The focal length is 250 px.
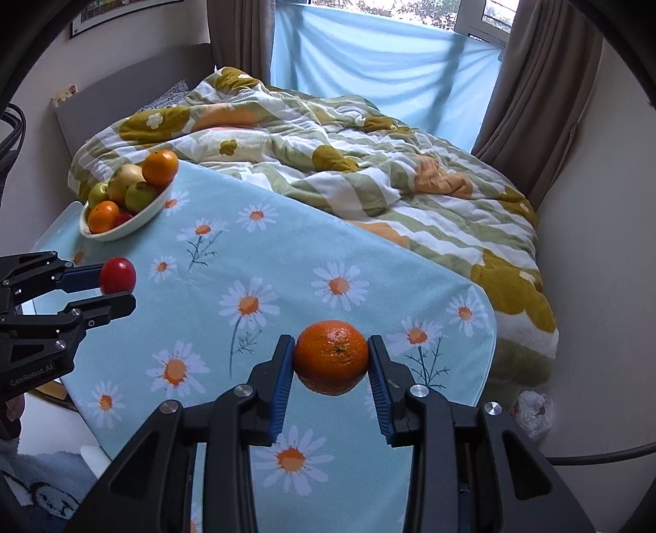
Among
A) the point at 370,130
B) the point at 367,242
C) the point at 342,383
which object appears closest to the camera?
the point at 342,383

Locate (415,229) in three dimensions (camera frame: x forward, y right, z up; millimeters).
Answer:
(584, 214, 125)

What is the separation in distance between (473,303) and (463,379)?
10.1cm

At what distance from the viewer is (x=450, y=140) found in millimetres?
1135

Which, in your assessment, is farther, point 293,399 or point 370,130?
point 370,130

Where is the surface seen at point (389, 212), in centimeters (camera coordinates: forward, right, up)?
(63.3, 16.1, 17.8)

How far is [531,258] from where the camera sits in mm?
530

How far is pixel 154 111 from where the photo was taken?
0.676m

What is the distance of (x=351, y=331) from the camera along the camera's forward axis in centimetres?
11.3

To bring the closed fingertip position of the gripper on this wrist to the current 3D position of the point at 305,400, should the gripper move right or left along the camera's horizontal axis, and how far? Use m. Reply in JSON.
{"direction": "left", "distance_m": 0.021}

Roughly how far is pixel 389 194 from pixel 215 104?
76.4cm

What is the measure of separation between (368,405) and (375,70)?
1515 mm

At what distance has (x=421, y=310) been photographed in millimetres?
261

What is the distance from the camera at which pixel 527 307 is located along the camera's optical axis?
0.359m

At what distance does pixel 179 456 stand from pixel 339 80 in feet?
5.362

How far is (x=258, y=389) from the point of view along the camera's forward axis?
0.077 metres

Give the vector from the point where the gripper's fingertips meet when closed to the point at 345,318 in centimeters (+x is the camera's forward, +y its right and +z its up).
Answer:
(12.0, 1.5, -0.1)

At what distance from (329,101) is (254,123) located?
17.12 inches

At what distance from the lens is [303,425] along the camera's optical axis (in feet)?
0.619

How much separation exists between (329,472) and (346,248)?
0.240m

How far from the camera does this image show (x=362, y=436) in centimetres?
18.7

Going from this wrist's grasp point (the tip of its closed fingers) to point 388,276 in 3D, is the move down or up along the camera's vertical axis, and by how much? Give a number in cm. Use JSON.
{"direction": "up", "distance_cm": 4.1}

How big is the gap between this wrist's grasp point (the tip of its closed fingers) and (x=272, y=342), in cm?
11.4

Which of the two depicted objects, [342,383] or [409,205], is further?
[409,205]

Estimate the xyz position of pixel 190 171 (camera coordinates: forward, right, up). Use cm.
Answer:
(37.1, -24.7, 19.5)

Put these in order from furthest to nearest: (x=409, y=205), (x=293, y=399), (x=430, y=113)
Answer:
(x=430, y=113), (x=409, y=205), (x=293, y=399)

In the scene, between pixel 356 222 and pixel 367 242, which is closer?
pixel 367 242
